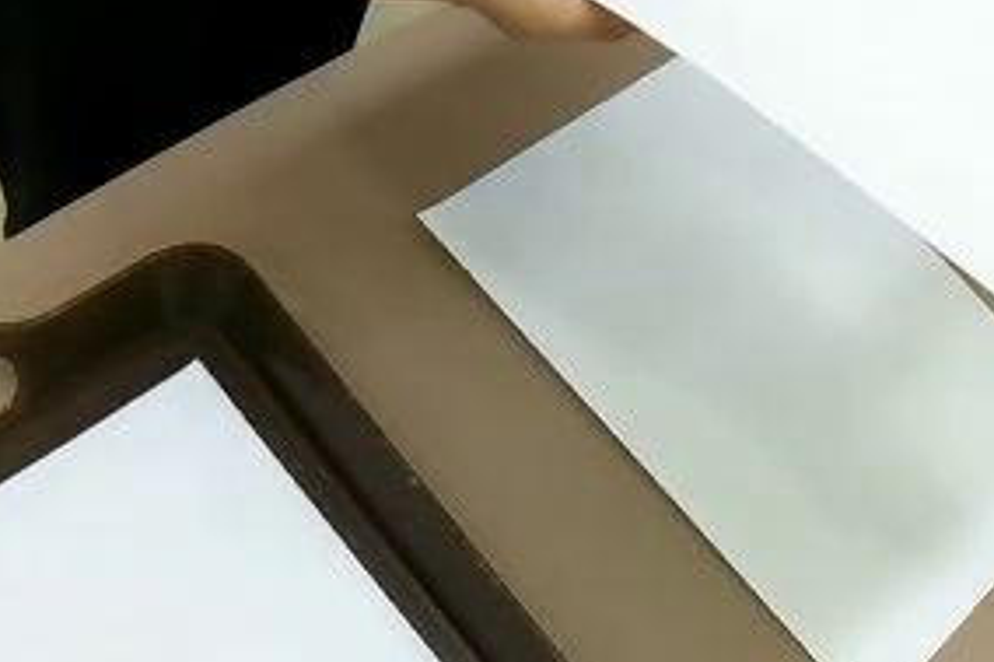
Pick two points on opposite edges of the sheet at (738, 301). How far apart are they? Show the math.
Actual size ≈ 29.3 cm
Edge pixels: (578, 122), (992, 584)
Apparent size = √((992 - 578)² + (584 - 122)²) = 620 px
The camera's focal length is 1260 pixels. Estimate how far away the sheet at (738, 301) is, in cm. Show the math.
Distance from the camera = focal length × actual size / apparent size = 1260 × 29.3 / 620 = 59.5 cm
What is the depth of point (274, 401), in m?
0.50
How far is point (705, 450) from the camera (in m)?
0.54
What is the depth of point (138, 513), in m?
0.48
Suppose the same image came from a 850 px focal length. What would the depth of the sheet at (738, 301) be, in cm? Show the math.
Distance from the camera = focal length × actual size / apparent size = 850 × 29.3 / 620 = 40.2 cm
